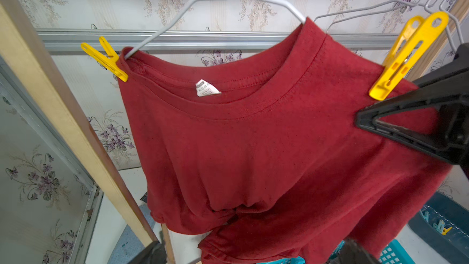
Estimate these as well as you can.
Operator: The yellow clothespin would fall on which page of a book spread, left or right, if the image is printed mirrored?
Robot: right
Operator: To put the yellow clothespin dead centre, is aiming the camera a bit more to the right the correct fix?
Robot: no
